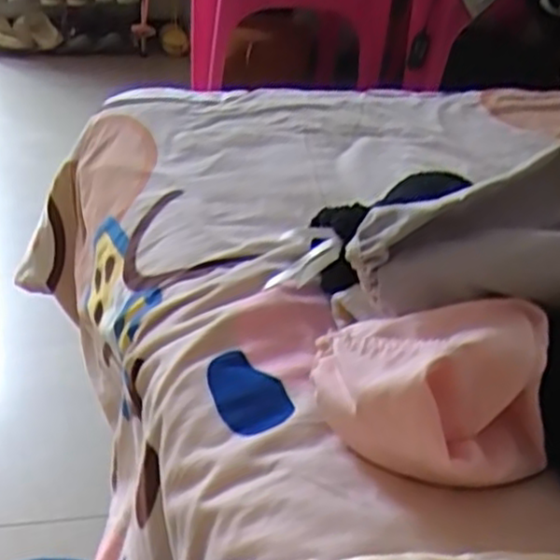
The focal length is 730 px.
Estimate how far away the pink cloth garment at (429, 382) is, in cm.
34.0
